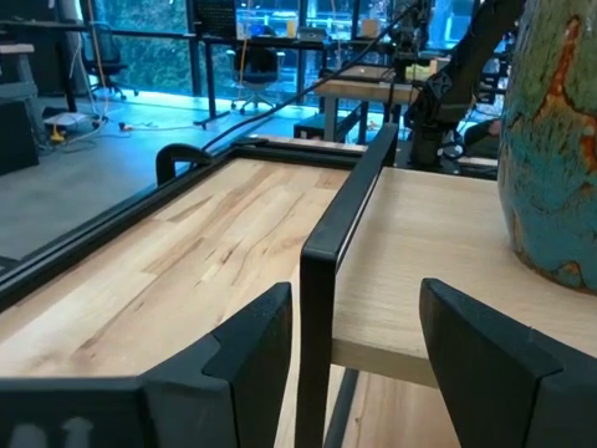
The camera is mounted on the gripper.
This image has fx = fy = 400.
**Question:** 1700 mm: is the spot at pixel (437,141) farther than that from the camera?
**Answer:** nope

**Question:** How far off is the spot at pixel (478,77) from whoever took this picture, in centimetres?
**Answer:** 62.0 cm

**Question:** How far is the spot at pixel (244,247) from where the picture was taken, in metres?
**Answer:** 0.512 m

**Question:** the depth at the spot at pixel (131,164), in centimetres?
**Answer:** 362.5 cm

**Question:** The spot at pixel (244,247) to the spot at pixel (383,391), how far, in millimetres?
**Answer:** 266 mm

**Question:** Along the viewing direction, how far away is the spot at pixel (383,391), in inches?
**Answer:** 11.9 in

